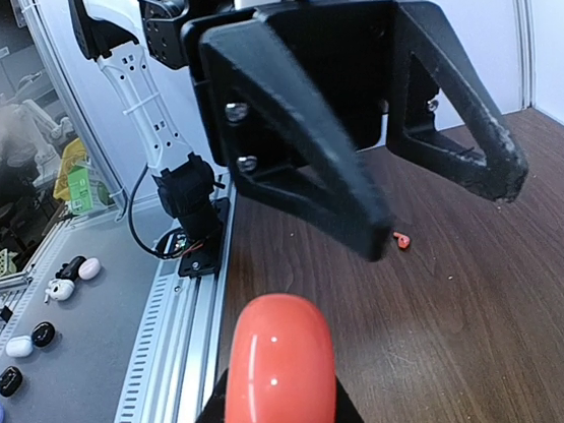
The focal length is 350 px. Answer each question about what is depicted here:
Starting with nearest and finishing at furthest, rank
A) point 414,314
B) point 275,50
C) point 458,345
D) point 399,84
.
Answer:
1. point 275,50
2. point 399,84
3. point 458,345
4. point 414,314

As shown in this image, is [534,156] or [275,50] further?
[534,156]

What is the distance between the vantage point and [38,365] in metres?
0.42

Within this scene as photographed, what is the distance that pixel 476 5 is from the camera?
55.7 cm

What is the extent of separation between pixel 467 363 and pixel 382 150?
18.05 inches

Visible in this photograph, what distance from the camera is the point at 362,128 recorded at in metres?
0.14

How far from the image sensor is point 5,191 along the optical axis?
2.81 metres

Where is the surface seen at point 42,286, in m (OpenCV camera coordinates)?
(-0.512, 0.165, 0.603)

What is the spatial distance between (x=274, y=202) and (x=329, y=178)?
40 mm

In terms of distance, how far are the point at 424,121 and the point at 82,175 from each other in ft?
2.77

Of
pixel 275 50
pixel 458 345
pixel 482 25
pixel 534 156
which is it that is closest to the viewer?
pixel 275 50

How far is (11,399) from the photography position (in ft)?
1.20

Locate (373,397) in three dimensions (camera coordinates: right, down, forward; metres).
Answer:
(0.088, 0.177, 0.290)

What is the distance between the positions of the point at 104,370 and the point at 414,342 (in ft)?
1.29

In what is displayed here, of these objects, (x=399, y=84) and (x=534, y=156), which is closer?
(x=399, y=84)

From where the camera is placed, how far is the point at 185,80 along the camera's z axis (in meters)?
0.62

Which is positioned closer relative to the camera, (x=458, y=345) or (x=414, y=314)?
(x=458, y=345)

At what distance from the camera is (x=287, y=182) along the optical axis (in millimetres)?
114

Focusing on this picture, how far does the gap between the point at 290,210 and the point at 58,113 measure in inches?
51.58

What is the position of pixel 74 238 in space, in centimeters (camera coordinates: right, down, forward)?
(-50.6, 6.9, 73.8)

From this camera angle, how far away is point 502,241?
0.38 metres

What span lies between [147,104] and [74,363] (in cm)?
39.2

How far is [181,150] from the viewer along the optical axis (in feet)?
1.57
